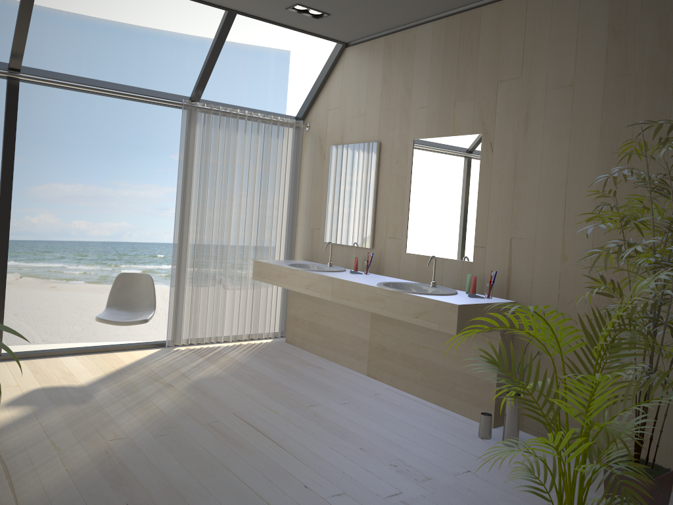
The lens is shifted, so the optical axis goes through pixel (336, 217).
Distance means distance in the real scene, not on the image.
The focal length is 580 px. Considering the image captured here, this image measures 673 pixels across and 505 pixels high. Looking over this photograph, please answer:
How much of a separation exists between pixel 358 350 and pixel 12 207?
11.6 meters

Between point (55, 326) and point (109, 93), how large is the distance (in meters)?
11.1

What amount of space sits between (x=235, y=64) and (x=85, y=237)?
19.0 ft

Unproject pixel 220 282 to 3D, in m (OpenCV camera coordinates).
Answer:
(-1.02, 0.57, 5.11)

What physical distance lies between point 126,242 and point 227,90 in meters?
4.67

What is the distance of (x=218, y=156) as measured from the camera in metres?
5.10

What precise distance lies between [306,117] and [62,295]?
10.7m

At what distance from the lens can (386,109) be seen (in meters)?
4.70

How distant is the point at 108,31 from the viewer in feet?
46.3

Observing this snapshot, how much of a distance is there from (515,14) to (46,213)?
12.7 metres

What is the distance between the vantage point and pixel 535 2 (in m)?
3.63

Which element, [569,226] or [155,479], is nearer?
[155,479]

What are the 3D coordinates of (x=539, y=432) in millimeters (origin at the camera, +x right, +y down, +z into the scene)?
(1205, 1271, 3445)

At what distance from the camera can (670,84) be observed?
116 inches

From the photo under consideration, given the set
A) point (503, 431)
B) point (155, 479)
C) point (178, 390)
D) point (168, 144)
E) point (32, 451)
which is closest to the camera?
point (155, 479)

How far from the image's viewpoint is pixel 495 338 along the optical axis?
11.7 ft

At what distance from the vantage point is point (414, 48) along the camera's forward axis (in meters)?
4.48

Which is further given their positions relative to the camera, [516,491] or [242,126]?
[242,126]

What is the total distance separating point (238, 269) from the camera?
207 inches

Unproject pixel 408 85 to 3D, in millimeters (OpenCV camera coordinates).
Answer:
(558, -1025, 4507)

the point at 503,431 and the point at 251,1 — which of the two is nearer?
the point at 503,431

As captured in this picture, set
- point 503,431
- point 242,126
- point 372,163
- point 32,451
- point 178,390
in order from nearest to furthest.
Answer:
point 32,451 → point 503,431 → point 178,390 → point 372,163 → point 242,126

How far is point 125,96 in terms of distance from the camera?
4.56 meters
